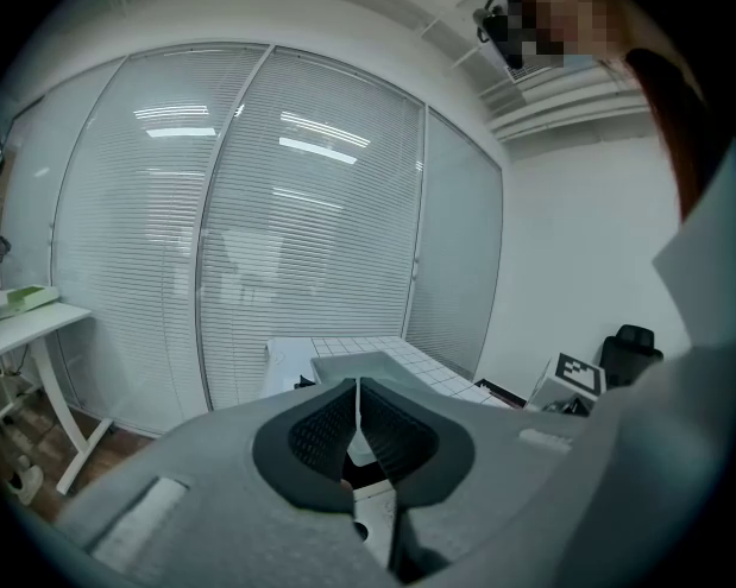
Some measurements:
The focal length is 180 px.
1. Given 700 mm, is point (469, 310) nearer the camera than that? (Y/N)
N
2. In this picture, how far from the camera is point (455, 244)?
43.6 in
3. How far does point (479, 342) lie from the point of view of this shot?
56.4 in
